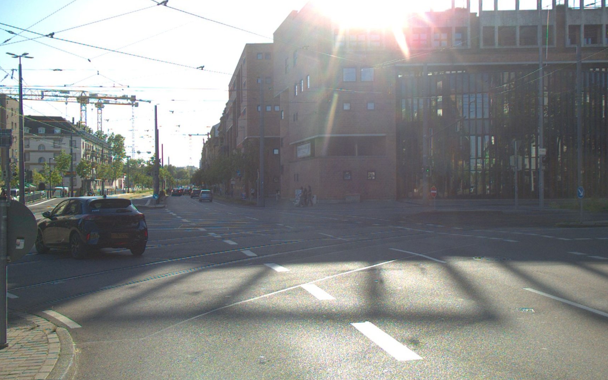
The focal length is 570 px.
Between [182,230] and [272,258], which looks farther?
[182,230]

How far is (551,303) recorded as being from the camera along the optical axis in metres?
7.71

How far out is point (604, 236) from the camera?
1654cm

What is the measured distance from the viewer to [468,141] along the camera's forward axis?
54540 mm

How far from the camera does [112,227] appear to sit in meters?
13.2

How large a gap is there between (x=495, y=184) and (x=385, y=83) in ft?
46.4

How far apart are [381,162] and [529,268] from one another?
46.6m

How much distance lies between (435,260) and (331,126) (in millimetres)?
45814

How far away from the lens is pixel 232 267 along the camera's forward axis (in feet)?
39.7

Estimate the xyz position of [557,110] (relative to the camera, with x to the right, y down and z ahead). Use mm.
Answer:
(23846, -7102, 53825)

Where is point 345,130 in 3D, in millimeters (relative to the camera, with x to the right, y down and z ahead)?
(4137, -5661, 57194)

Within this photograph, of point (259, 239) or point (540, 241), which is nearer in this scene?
point (540, 241)

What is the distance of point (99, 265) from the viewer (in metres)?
12.4

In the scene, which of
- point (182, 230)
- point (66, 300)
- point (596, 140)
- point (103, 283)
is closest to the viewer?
point (66, 300)

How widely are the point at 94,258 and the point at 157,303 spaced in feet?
20.5

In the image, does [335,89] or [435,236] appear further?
[335,89]

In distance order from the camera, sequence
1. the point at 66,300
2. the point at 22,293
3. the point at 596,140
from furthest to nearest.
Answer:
the point at 596,140, the point at 22,293, the point at 66,300

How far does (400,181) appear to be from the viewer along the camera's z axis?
57550 mm

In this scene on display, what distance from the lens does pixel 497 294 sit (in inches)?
328

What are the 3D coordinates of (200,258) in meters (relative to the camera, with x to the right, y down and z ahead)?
(-2.48, 1.55, 13.70)

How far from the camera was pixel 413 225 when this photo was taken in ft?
74.7

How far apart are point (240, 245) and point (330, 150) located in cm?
5403

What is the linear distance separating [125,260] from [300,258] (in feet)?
13.3
